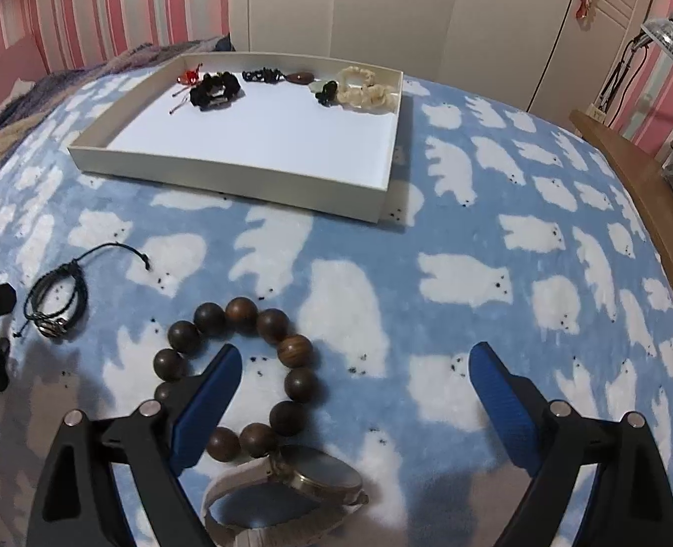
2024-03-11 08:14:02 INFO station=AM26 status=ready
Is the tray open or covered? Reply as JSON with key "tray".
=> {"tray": "open"}
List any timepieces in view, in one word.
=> Watch
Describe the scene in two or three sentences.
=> A shallow white tray holding several bracelets and hair ties sits on a blue cover with white bear shapes. Nearer the camera are a dark beaded bracelet, a black cord bracelet and a pale-strapped watch, with the blue-padded gripper jaws in front. Pink striped walls and pale cupboard doors are in the background.
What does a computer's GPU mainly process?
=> Graphics and parallel calculations
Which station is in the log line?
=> AM26
What's the difference between how far the tray near (234, 178) is and how far the round metal case near (313, 480) is from the camera? No need to be exact. Reply in plain English.
=> The front-to-back separation from the round metal case near (313, 480) back to the tray near (234, 178) is 4 inches.
Is pixel (216, 314) out past 11 inches from the camera?
=> no
